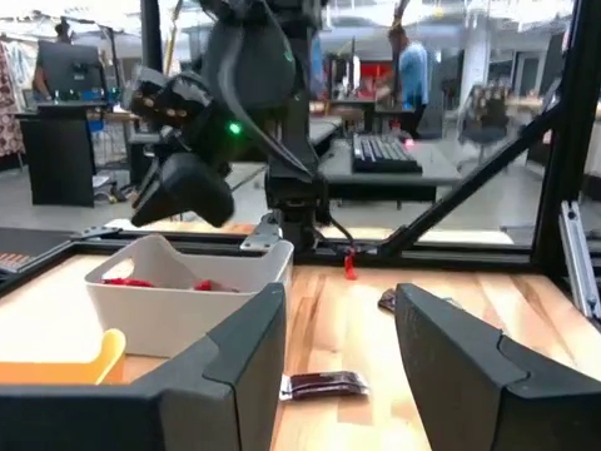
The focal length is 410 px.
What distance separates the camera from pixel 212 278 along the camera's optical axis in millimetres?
508

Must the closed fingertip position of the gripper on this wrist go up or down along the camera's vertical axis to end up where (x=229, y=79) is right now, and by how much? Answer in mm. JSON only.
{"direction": "up", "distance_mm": 124}

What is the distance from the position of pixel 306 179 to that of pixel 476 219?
279.4cm

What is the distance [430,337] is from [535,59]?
14.056 ft

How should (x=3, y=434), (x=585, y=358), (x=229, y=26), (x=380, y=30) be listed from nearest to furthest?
(x=3, y=434) → (x=229, y=26) → (x=585, y=358) → (x=380, y=30)

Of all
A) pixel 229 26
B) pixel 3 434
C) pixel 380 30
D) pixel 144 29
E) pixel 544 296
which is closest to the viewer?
pixel 3 434

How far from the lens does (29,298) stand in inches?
20.48

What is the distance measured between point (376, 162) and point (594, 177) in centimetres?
344.7

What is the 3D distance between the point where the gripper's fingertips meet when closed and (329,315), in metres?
0.374

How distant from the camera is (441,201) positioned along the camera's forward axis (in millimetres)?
560

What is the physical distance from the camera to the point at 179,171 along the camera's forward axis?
31.3 cm

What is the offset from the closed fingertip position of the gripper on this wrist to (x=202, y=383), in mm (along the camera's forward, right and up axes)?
(-52, -25, -2)

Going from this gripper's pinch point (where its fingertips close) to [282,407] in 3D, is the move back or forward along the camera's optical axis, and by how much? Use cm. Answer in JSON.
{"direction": "forward", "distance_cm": 22.5}

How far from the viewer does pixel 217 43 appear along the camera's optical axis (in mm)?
290

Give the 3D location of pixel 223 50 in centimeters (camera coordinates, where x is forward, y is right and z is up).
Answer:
(28.9, -5.5, 12.4)

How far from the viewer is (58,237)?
310.1 centimetres

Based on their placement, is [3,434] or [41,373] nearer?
[3,434]

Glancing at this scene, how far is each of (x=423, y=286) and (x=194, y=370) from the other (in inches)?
20.25

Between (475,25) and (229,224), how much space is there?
12.019 feet

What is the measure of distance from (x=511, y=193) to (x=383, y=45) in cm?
172.7

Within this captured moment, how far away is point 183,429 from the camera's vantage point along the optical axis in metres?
0.040

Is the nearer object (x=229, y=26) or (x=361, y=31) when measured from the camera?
(x=229, y=26)

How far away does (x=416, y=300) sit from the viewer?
0.093 metres

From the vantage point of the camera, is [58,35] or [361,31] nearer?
[361,31]

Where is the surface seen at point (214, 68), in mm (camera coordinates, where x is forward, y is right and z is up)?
(291, -61, 112)

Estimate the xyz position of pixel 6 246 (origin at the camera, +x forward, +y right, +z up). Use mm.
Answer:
(2962, -2147, -152)

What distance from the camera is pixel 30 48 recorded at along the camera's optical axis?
4.394 m
